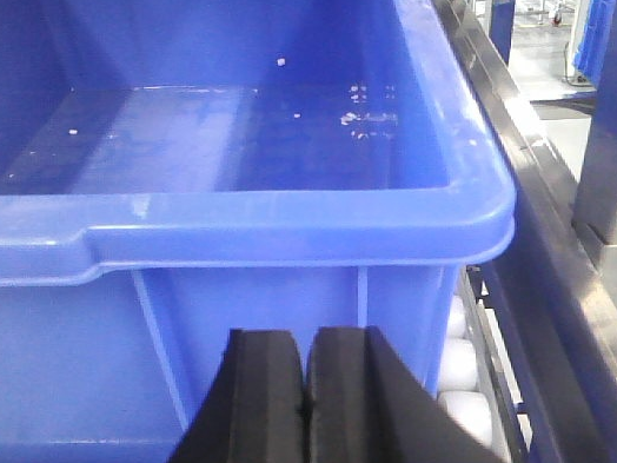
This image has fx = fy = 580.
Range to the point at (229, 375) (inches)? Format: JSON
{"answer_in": 3.9}
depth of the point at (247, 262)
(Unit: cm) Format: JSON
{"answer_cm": 15.9}
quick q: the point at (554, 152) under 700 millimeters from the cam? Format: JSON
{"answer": true}
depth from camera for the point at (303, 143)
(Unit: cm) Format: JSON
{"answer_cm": 52.3}
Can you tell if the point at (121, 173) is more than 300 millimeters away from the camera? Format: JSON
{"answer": true}
